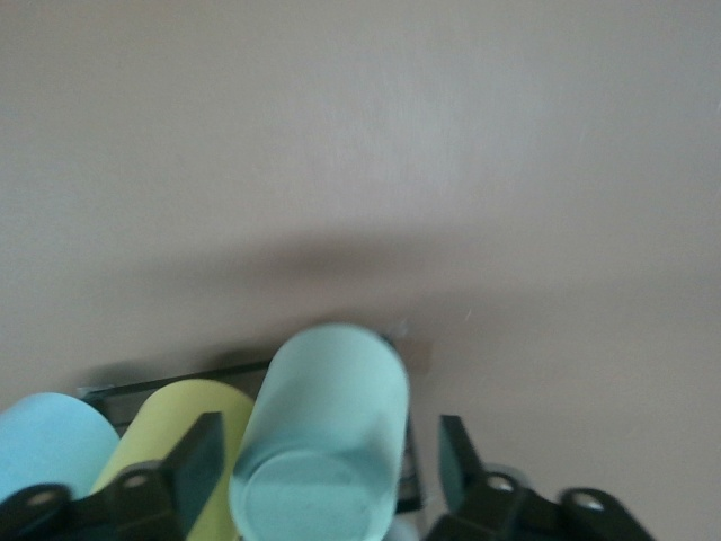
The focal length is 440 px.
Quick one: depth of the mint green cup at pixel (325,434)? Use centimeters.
15.1cm
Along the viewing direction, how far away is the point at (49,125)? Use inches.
10.8in
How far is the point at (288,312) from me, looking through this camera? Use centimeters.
29.6cm
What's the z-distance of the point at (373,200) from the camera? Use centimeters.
28.3cm
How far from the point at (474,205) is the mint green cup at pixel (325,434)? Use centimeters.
18.7cm
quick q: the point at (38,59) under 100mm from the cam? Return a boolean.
false
